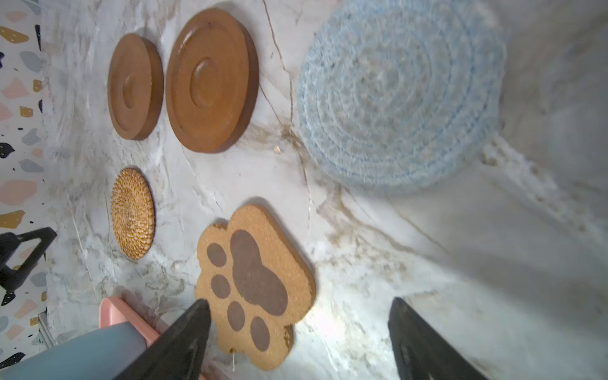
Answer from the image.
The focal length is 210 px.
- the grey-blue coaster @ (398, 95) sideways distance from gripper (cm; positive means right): 5.0
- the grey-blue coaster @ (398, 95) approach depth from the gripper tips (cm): 5.6
